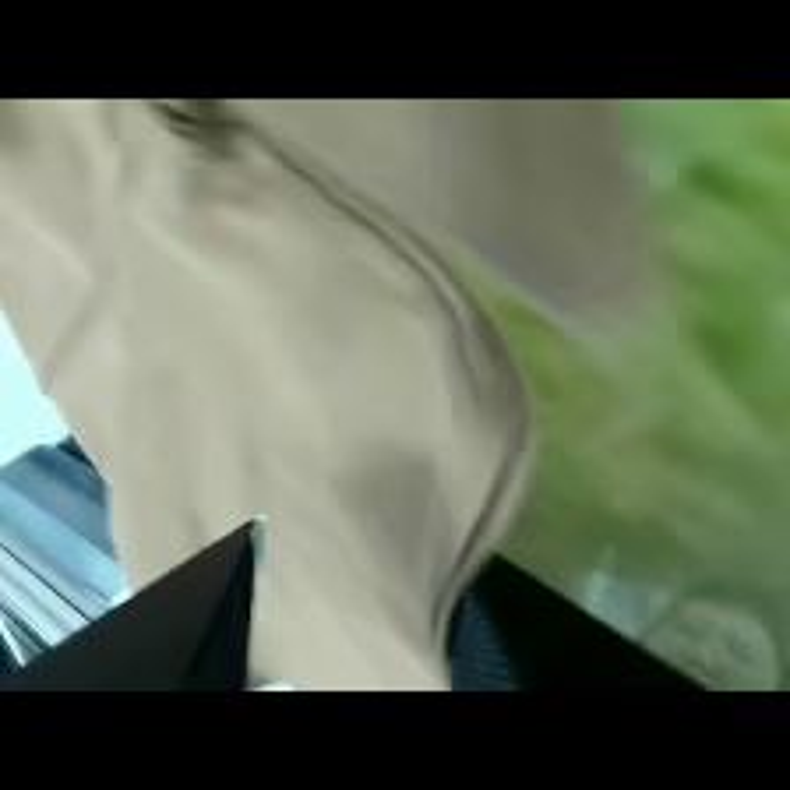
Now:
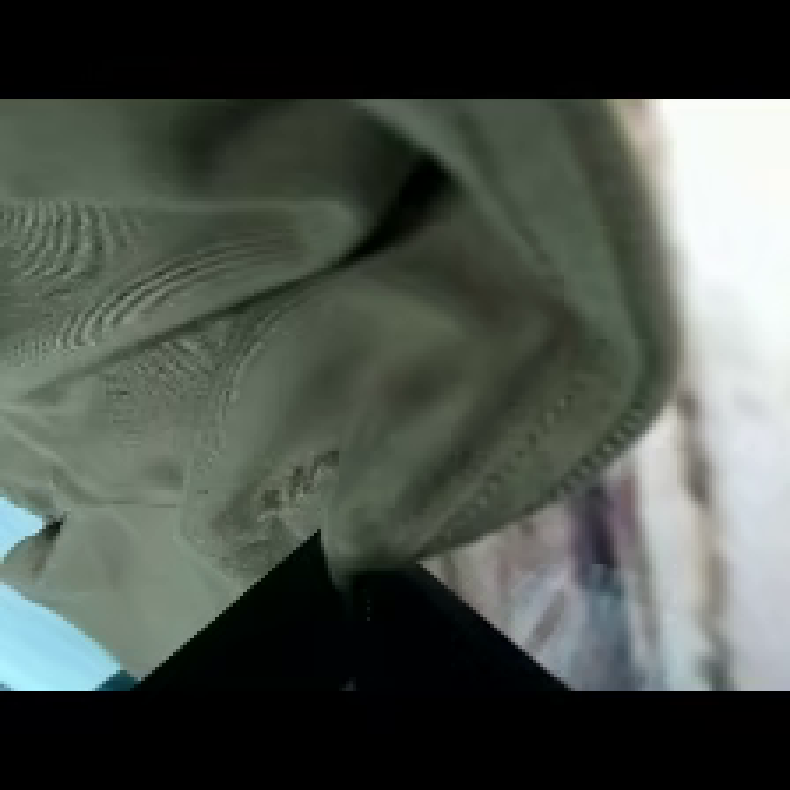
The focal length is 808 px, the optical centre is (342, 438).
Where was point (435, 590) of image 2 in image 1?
on the gripper
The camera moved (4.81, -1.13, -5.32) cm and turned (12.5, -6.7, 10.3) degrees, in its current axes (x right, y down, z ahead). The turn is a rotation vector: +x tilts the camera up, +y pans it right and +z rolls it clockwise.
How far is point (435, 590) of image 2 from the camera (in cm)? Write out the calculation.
Match in image 1: it moves with the camera, so can't triangulate
Depth by eye: about 15.6 cm
